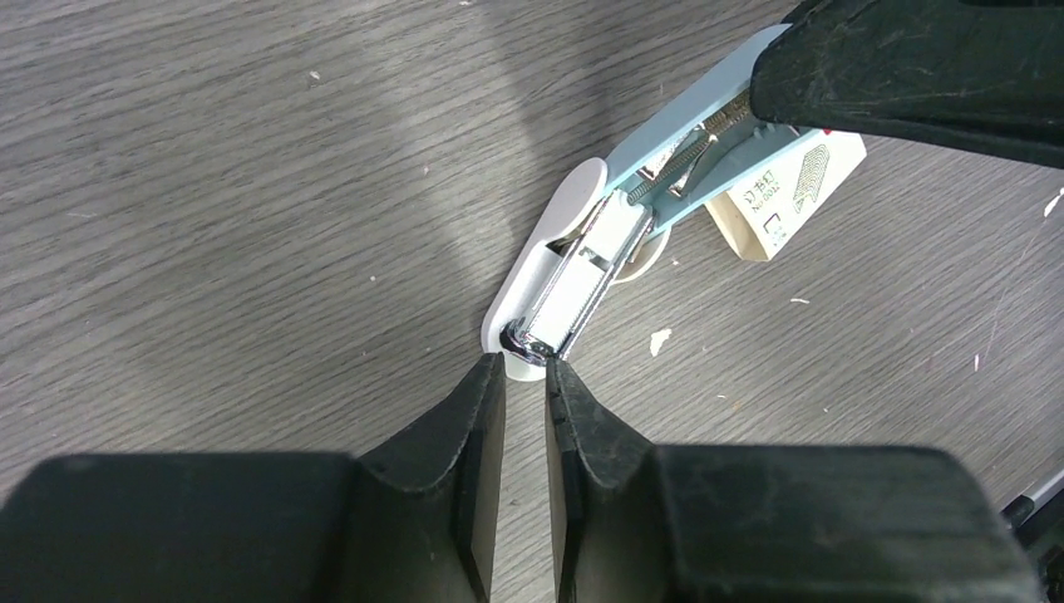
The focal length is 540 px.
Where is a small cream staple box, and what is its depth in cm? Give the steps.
Position in the image: (766, 206)
Endpoints: (725, 239), (865, 149)
Span in the image = √((865 - 725)² + (239 - 149)²) = 166 px
Real span ≈ 5.7 cm
Depth = focal length × real span / span in the image = 540 × 5.7 / 166 = 18.5 cm
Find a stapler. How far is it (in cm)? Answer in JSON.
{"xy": [703, 143], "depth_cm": 13.3}
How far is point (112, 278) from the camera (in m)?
0.125
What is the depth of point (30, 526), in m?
0.031
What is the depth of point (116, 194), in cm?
12.3
